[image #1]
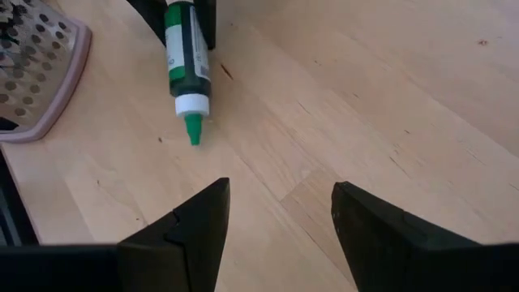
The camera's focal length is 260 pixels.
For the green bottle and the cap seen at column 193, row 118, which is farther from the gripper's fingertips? the green bottle
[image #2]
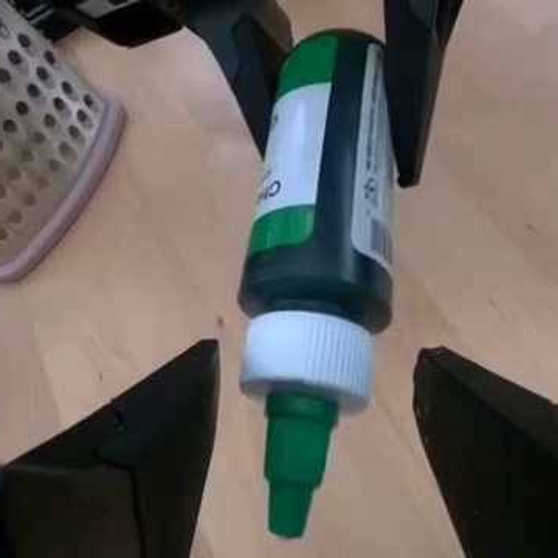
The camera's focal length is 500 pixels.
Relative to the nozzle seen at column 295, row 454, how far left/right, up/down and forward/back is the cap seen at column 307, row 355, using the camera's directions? 0.2 centimetres to the right, then 1.8 centimetres up, then 0.1 centimetres forward
